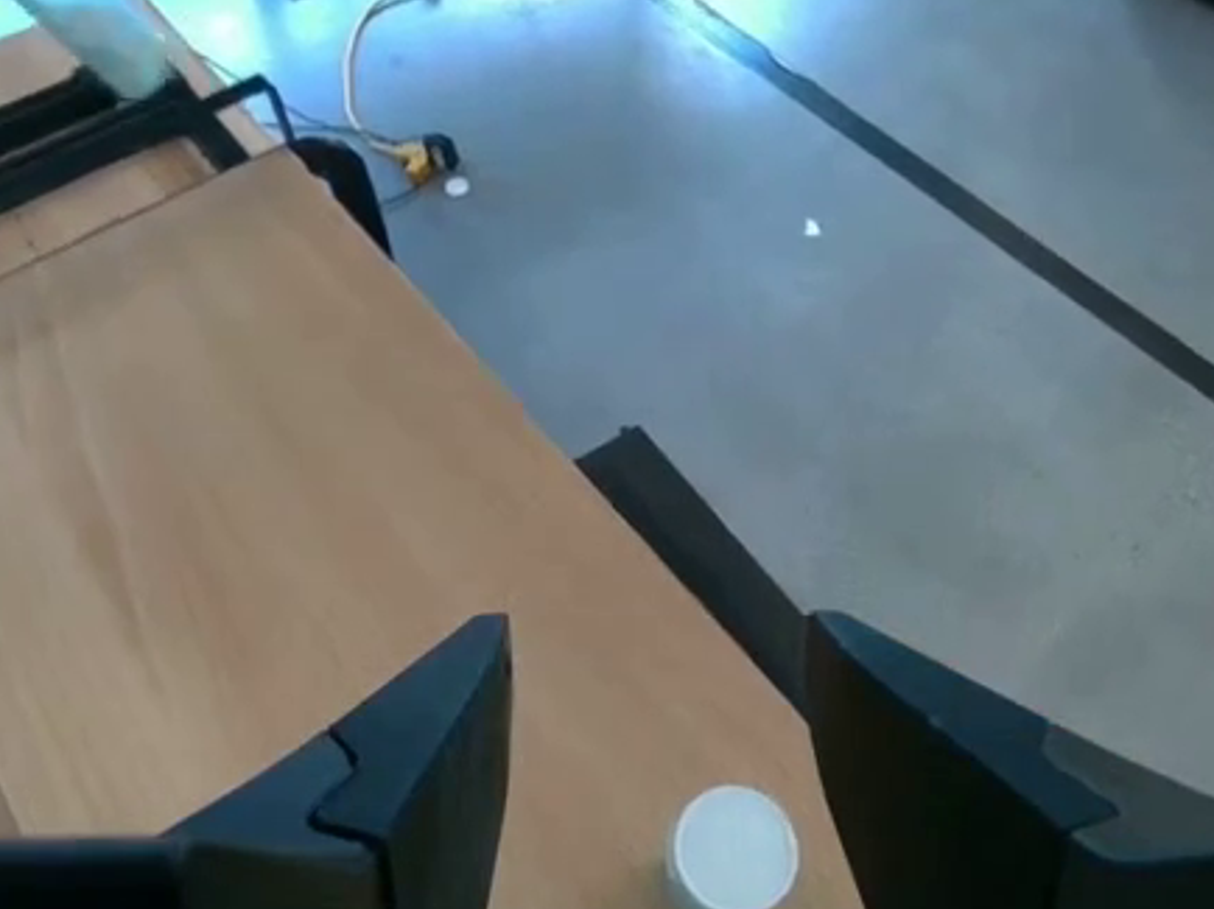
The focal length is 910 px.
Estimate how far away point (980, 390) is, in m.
1.592
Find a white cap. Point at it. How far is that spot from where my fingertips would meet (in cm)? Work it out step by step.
Where the fingertips would meet: pixel (672, 647), depth: about 10.9 cm
White cap: pixel (731, 843), depth: about 19.1 cm
Forward = object depth - fingertip depth = 19.1 - 10.9 = 8.2 cm
Right of the fingertips: about 2.0 cm
Down from the fingertips: about 5.5 cm
Straight-line distance = sqrt(forward^2 + right^2 + down^2) = sqrt(8.2^2 + 2.0^2 + 5.5^2) = 10.1 cm
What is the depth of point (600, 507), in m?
0.306
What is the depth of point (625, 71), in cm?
205.7
